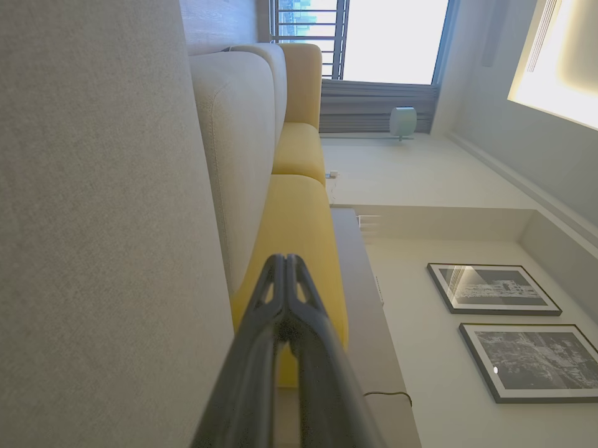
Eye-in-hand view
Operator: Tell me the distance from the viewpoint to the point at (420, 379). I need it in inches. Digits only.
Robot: 49.7
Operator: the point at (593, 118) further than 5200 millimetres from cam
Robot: nope
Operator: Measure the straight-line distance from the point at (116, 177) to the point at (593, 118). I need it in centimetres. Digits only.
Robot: 295.9
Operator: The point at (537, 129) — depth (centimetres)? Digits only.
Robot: 245.1
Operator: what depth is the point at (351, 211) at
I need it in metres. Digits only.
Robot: 2.068
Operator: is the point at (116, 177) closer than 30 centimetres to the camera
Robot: yep
